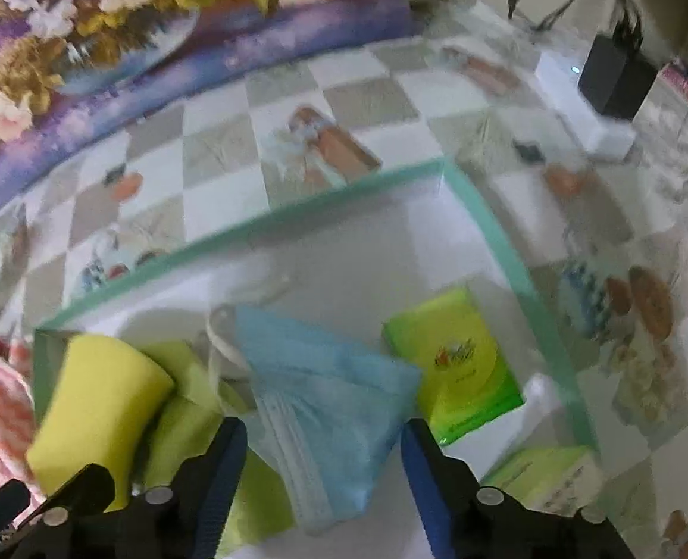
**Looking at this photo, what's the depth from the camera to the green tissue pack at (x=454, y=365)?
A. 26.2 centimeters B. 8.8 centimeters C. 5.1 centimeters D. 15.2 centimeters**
D. 15.2 centimeters

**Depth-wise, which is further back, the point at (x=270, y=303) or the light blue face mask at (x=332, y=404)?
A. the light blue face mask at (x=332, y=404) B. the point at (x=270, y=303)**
B. the point at (x=270, y=303)

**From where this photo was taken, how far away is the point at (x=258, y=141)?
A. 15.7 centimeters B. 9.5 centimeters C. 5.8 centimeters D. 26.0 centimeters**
D. 26.0 centimeters

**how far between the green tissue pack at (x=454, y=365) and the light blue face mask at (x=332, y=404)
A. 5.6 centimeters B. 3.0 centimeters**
A. 5.6 centimeters

